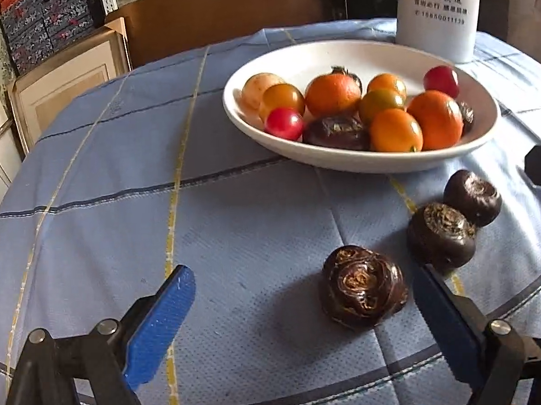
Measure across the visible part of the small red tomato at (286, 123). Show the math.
Actual span ~ 2.7 cm
Endpoints: (266, 117), (303, 128)
Span in the image = sqrt((303 - 266)**2 + (128 - 117)**2) = 39 px
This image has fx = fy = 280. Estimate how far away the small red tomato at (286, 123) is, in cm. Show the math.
Depth = focal length * actual span / span in the image = 280 * 2.7 / 39 = 19.4 cm
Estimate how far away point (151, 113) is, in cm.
30.4
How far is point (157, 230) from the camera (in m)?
0.18
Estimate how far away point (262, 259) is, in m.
0.16
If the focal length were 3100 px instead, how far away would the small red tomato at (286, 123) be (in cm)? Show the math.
Depth = focal length * actual span / span in the image = 3100 * 2.7 / 39 = 214.6 cm
